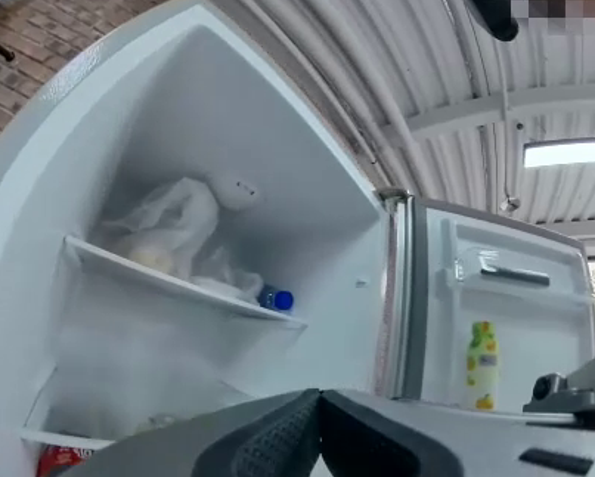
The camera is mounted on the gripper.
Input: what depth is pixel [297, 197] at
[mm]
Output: 435 mm
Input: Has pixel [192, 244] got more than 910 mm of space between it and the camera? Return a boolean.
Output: false
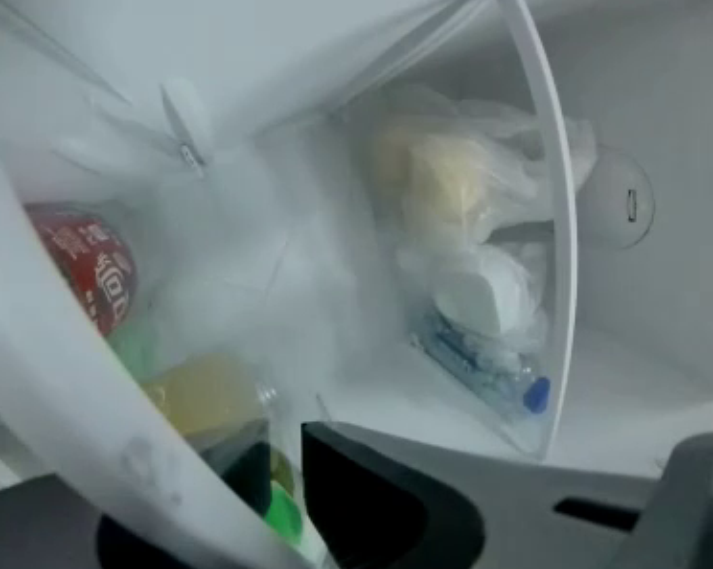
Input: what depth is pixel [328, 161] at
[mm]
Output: 379 mm
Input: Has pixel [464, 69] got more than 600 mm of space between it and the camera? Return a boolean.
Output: false
